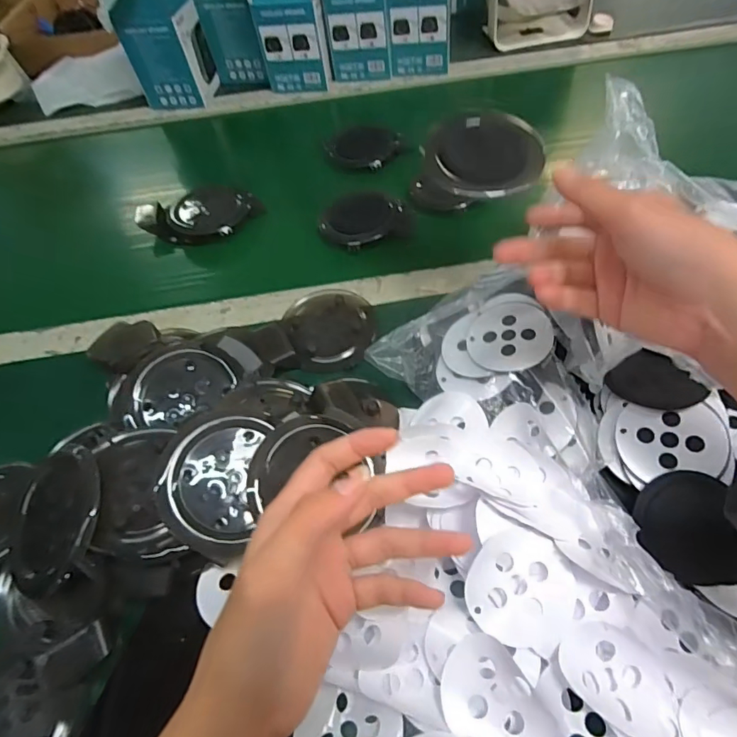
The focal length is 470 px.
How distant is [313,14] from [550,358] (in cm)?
59.2

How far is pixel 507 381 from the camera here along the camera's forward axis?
1.064 ft

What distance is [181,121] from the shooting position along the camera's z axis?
73.8cm

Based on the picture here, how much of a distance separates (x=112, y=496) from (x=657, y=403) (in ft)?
1.163

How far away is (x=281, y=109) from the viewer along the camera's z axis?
0.767m

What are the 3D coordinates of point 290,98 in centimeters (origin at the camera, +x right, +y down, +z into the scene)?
(-11.2, -39.7, 72.3)

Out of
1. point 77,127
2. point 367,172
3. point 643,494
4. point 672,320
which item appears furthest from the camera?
point 77,127

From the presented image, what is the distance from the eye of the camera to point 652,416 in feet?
0.945

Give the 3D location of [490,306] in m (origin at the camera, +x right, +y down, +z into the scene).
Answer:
(0.096, -0.047, 0.362)

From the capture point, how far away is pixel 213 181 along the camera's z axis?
0.819m

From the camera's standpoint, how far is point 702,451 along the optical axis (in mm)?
273

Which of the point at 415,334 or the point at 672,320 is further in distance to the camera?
the point at 415,334

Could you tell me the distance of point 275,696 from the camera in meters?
0.185

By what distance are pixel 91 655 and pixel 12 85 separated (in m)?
0.864

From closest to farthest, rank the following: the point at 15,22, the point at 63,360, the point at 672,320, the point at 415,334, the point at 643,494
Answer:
the point at 672,320 → the point at 643,494 → the point at 415,334 → the point at 63,360 → the point at 15,22

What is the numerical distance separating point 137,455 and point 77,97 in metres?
0.682

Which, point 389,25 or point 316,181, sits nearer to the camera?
point 389,25

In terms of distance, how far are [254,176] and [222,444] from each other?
2.101 ft

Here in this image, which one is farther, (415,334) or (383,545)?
(415,334)

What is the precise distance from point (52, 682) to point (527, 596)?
27.7 cm

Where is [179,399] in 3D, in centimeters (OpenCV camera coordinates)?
(-14.0, 2.4, 36.7)

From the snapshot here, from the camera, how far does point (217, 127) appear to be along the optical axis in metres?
0.757

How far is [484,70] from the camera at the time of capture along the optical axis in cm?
70.4
